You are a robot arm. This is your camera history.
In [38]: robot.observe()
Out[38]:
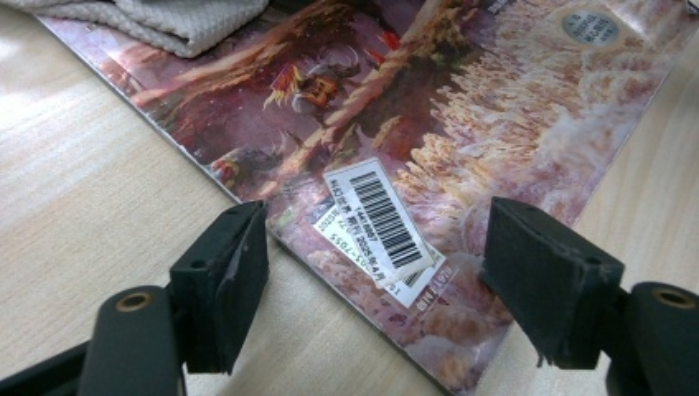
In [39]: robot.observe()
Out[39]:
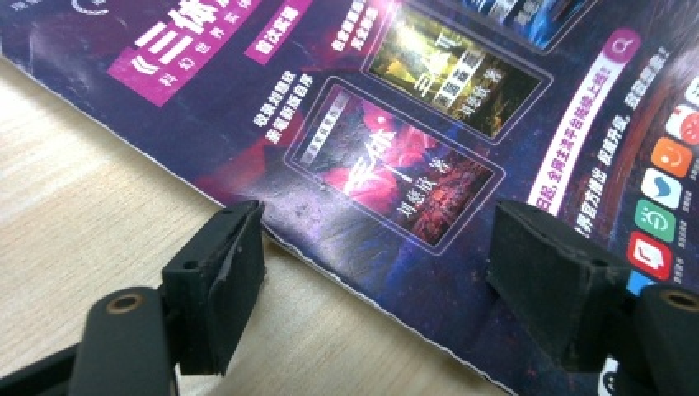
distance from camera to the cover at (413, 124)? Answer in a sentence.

Seen from the camera, the cover at (413, 124) lies at a depth of 14.6 cm.

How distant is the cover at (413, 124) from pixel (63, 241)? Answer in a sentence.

The vector from pixel (63, 241) to the cover at (413, 124) has a length of 13.2 cm.

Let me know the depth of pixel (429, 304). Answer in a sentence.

In camera coordinates, pixel (429, 304) has a depth of 11.7 cm.

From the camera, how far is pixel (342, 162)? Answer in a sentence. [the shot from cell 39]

The z-distance from the camera to pixel (342, 162) is 13.9 cm.

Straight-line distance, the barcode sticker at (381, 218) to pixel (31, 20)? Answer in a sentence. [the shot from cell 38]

The straight-line distance between the barcode sticker at (381, 218) and pixel (31, 20) is 16.5 cm.

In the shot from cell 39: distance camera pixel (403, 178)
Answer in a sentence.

The photo places pixel (403, 178) at a depth of 12.9 cm.

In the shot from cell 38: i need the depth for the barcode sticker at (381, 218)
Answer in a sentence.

The photo places the barcode sticker at (381, 218) at a depth of 10.9 cm.

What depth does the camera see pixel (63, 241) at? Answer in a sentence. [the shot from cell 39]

The range from the camera to pixel (63, 241) is 11.8 cm.

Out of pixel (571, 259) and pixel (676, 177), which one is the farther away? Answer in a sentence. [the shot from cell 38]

Depth comparison of pixel (571, 259) and pixel (676, 177): the farther is pixel (676, 177).

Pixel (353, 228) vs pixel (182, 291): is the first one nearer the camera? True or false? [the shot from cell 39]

False.

